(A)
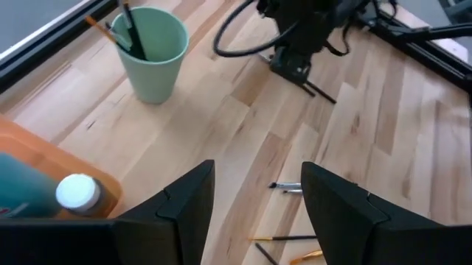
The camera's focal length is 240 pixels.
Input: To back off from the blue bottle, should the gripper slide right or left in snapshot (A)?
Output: right
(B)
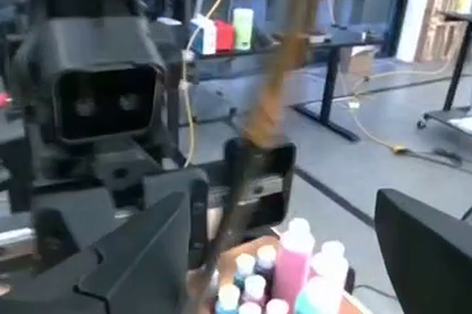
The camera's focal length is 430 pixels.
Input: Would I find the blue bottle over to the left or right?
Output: right
